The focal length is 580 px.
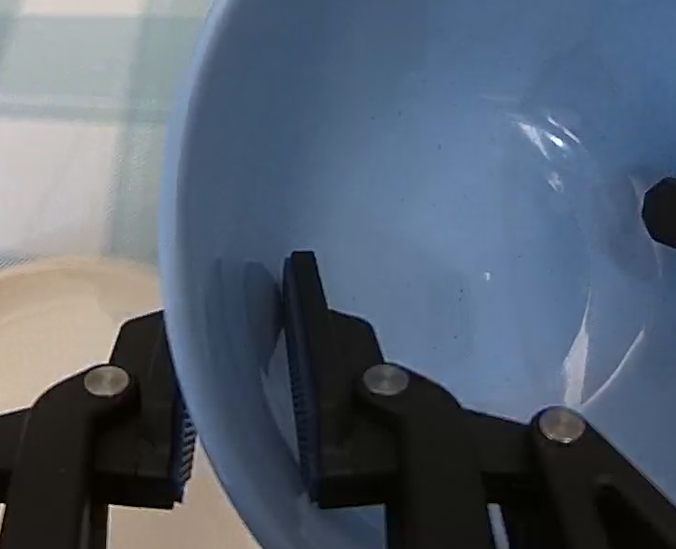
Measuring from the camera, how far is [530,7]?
0.17m

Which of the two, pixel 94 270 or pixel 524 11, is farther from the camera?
pixel 94 270

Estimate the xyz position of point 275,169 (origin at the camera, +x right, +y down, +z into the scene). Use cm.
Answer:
(-1.5, -2.5, 13.7)

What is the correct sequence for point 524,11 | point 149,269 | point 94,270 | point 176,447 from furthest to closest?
point 149,269
point 94,270
point 524,11
point 176,447

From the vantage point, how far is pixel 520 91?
185 millimetres

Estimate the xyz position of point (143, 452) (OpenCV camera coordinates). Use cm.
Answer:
(-2.6, 2.6, 7.5)

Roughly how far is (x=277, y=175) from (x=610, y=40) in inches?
5.04

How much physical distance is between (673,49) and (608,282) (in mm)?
85

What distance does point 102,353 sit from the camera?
0.27 metres

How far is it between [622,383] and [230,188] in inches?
6.11

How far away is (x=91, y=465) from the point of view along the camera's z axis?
0.07 m

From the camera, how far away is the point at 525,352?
0.623 feet

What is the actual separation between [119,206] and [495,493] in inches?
10.74

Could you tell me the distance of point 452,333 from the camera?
0.18 metres

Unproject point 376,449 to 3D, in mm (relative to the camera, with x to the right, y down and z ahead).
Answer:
(6, 25, 79)

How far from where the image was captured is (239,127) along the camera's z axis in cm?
11.4

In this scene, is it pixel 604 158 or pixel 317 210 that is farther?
pixel 604 158

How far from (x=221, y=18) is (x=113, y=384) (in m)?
0.07

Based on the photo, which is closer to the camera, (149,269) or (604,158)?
(604,158)

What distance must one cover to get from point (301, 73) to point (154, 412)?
0.297 feet

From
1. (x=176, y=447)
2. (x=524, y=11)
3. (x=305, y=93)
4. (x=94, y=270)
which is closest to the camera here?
(x=176, y=447)

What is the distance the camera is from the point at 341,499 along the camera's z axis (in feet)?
0.26

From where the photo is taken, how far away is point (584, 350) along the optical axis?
19.2cm
